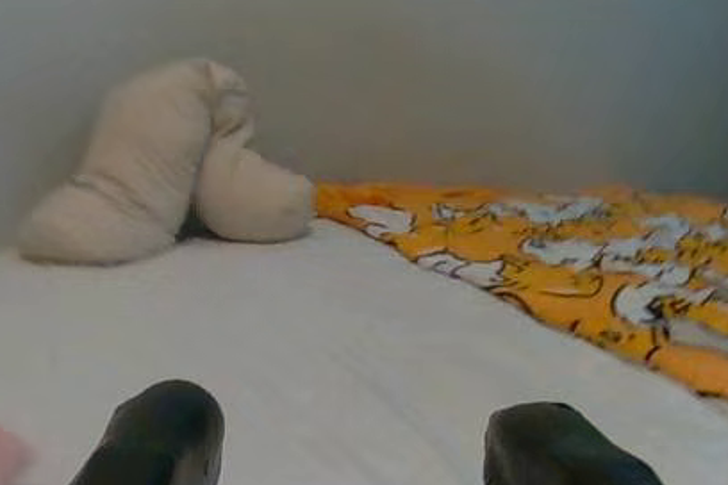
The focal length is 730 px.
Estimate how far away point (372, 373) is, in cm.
69.1
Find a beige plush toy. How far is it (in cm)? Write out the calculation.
Pixel: (163, 159)
Opposite edges: (144, 73), (168, 246)
Apparent size = √((168 − 144)² + (246 − 73)²) = 175 px
Real size ≈ 26.1 cm
Depth = focal length × real size ÷ apparent size = 730 × 26.1 ÷ 175 = 108.9 cm
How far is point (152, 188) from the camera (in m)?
1.065
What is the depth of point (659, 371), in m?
0.685
